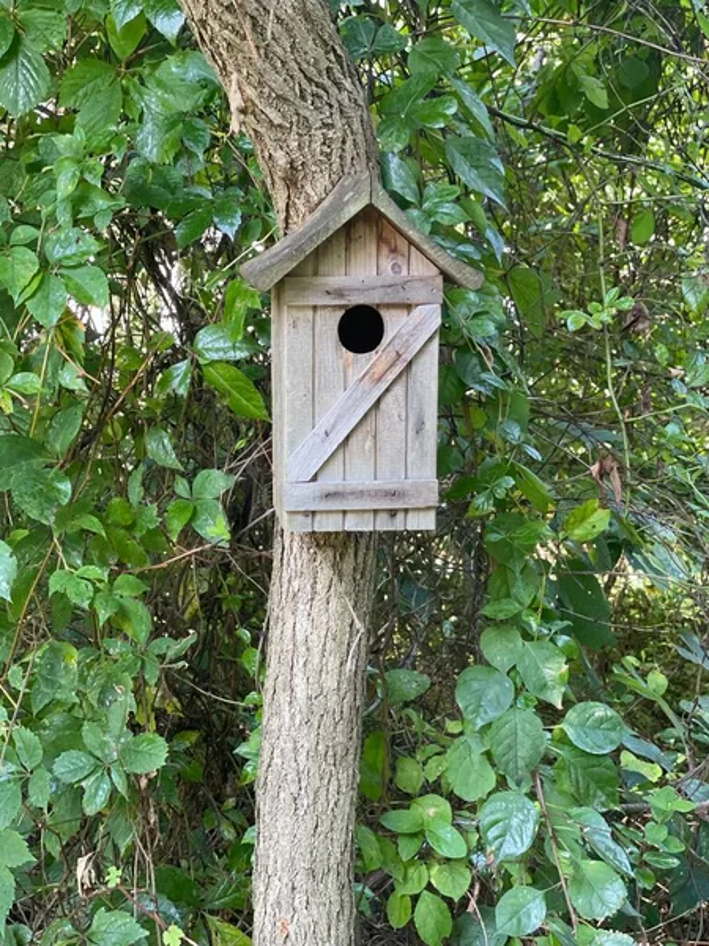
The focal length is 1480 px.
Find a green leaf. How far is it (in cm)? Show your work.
Location: (509, 825)
Edge pixels: (509, 792), (509, 860)
Apparent size = 860 - 792 = 68 px
Physical size: about 6.2 cm
Depth = focal length * physical size / apparent size = 1480 * 6.2 / 68 = 134.9 cm
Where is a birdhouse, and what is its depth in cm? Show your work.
Location: (355, 363)
Edge pixels: (355, 530), (358, 177)
Apparent size = sqrt((358 - 355)^2 + (530 - 177)^2) = 353 px
Physical size: about 29.4 cm
Depth = focal length * physical size / apparent size = 1480 * 29.4 / 353 = 123.3 cm
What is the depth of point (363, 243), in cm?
121.8
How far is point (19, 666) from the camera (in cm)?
145.7
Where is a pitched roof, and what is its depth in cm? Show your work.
Location: (342, 215)
Edge pixels: (241, 268), (481, 275)
Apparent size = sqrt((481 - 241)^2 + (275 - 268)^2) = 240 px
Physical size: about 19.3 cm
Depth = focal length * physical size / apparent size = 1480 * 19.3 / 240 = 119.0 cm
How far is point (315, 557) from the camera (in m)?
1.32
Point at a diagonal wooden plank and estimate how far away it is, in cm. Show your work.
Location: (363, 393)
Edge pixels: (289, 480), (438, 306)
Apparent size = sqrt((438 - 289)^2 + (480 - 306)^2) = 229 px
Physical size: about 19.1 cm
Depth = focal length * physical size / apparent size = 1480 * 19.1 / 229 = 123.4 cm
